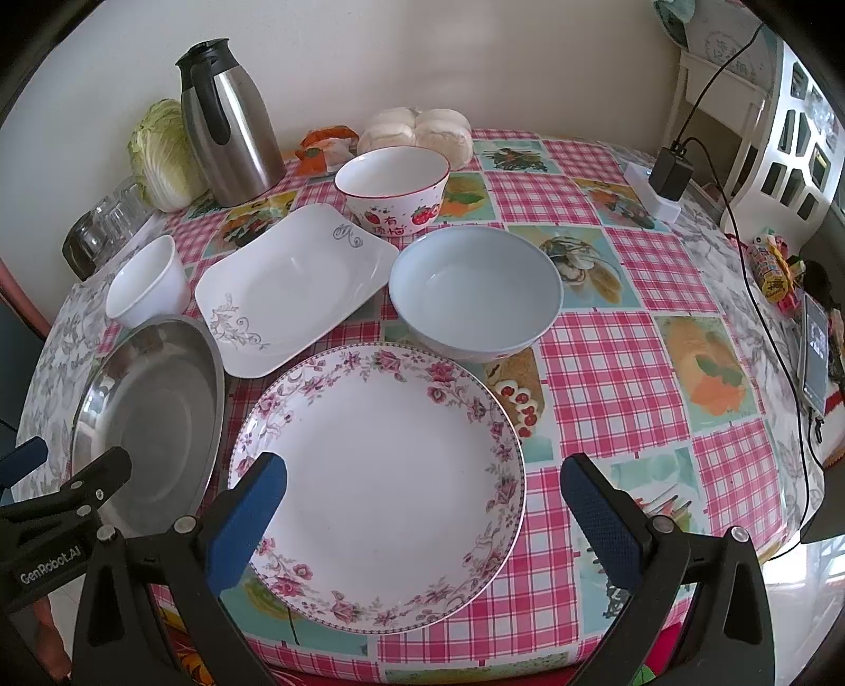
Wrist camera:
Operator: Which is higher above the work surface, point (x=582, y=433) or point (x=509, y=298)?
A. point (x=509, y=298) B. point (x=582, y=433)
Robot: A
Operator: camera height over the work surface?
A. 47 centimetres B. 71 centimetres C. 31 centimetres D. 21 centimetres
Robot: D
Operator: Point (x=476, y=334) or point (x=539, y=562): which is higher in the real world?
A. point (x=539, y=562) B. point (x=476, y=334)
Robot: B
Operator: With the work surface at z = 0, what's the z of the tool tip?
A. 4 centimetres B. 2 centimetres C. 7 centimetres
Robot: C
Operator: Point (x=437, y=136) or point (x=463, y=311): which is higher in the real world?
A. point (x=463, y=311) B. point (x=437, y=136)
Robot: B
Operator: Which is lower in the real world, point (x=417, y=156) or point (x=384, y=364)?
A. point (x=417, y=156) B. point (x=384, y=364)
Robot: B
